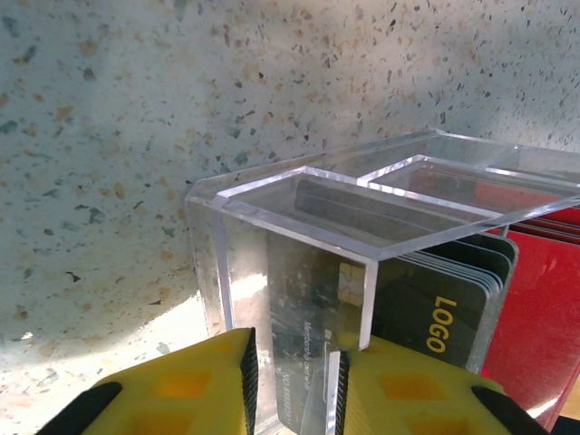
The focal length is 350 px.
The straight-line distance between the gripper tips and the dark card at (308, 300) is 0.8in.
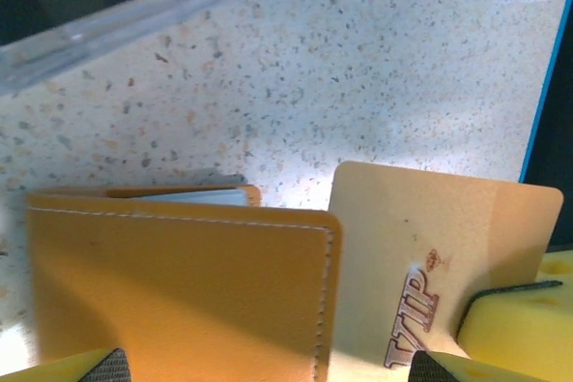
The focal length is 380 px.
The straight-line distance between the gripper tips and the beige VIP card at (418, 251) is 1.8in.
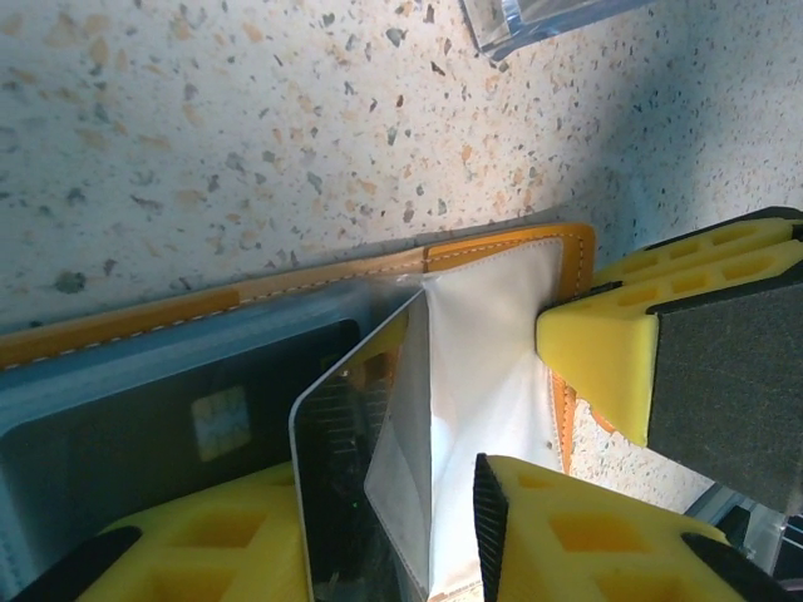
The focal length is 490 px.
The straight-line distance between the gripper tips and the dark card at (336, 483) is 0.7in.
